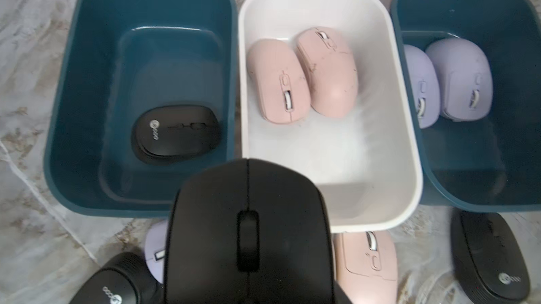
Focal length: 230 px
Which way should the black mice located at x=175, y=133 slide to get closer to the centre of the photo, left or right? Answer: Right
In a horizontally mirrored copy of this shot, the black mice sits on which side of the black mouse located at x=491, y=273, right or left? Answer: Right
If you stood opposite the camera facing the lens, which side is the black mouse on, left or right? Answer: Left
